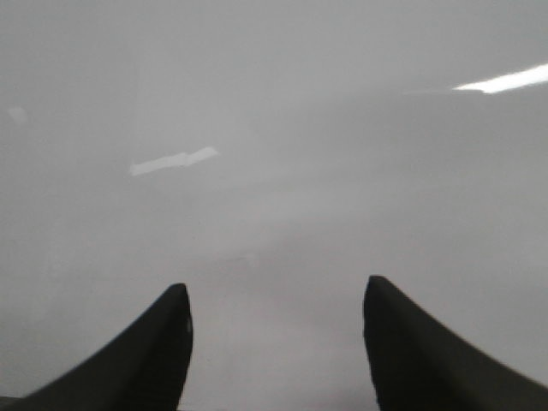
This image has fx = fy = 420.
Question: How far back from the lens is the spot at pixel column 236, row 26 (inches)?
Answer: 8.3 inches.

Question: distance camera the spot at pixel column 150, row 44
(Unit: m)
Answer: It's about 0.229 metres away.

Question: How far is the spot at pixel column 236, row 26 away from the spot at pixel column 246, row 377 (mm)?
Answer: Looks like 189 millimetres.

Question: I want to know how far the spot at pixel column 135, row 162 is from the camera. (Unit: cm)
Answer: Roughly 24.1 centimetres.

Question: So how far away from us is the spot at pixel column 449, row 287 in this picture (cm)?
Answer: Maybe 19.0 centimetres.

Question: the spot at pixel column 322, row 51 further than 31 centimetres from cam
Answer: No.

